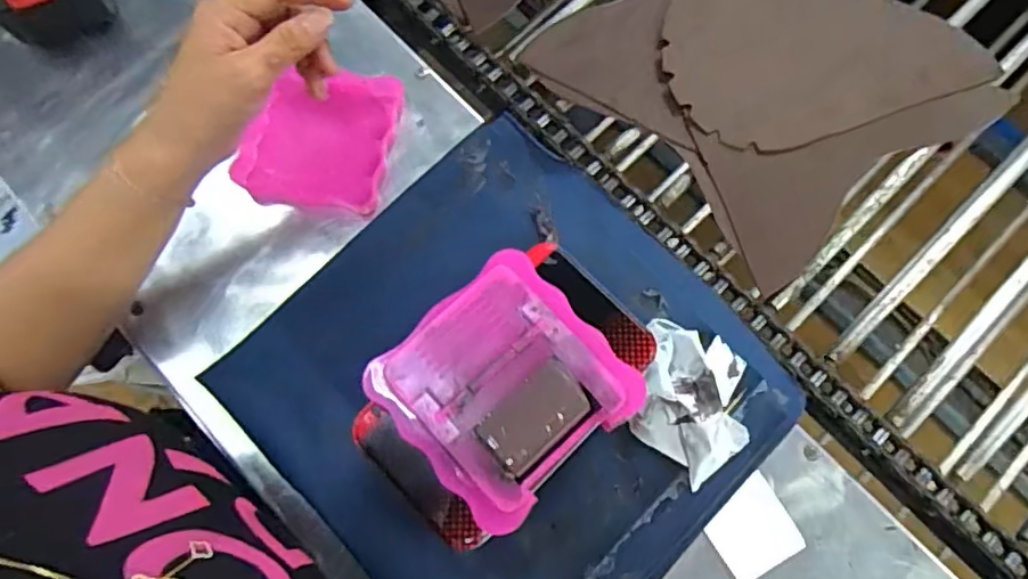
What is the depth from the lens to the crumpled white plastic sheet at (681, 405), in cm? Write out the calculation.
Edge pixels: (692, 329), (692, 492)
True span parallel to the image plane ≈ 10.7 cm
Apparent span = 492 − 329 = 163 px
Focal length ≈ 660 px
Distance = focal length × true span ÷ apparent span = 660 × 10.7 ÷ 163 = 43.3 cm
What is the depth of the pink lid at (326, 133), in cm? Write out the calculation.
Edge pixels: (239, 142), (393, 142)
True span parallel to the image plane ≈ 11.5 cm
Apparent span = 393 − 239 = 154 px
Distance = focal length × true span ÷ apparent span = 660 × 11.5 ÷ 154 = 49.3 cm
